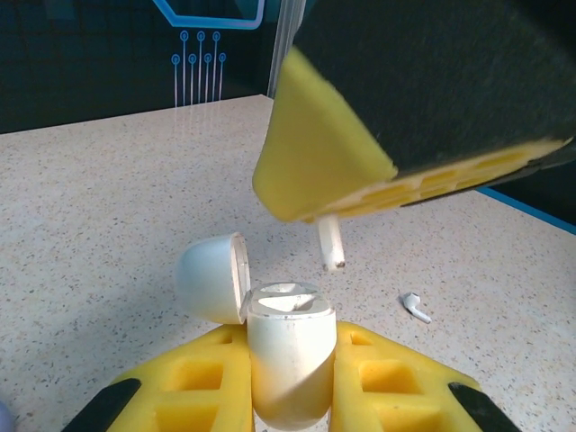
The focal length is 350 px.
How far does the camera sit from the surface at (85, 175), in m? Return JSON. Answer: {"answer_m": 0.429}
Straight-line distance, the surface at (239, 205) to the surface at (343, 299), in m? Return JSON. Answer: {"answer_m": 0.176}
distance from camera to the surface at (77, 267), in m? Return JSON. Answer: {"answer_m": 0.310}
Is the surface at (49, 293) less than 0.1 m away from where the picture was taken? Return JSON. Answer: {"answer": false}
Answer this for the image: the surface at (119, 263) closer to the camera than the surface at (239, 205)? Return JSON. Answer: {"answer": true}
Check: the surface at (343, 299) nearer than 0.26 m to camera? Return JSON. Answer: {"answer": false}
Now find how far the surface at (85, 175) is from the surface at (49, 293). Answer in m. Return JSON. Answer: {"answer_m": 0.194}
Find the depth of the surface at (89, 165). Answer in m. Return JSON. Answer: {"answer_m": 0.448}
